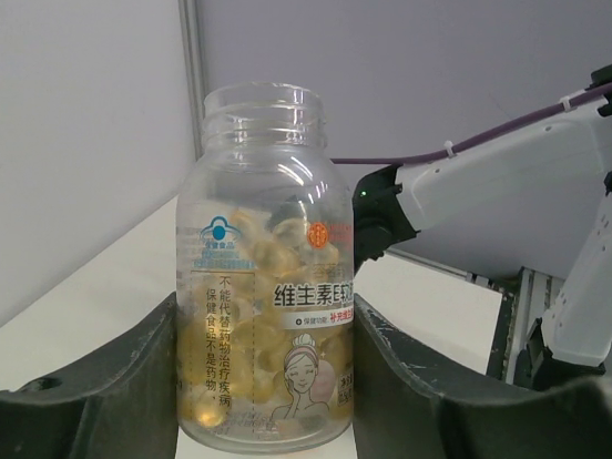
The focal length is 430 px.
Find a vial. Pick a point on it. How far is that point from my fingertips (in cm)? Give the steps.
Where the fingertips would meet: at (269, 303), depth ≈ 14.9 cm
Vial: at (265, 210), depth ≈ 10.9 cm
Ahead = object depth - fingertip depth = 10.9 - 14.9 = -4.0 cm
Right of the fingertips ≈ -0.1 cm
Down from the fingertips ≈ -2.8 cm
Total distance = √(ahead² + right² + down²) = √((-4.0)² + (-0.1)² + (-2.8)²) = 4.9 cm
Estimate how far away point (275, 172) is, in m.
0.11
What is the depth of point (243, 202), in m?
0.11
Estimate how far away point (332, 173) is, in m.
0.12
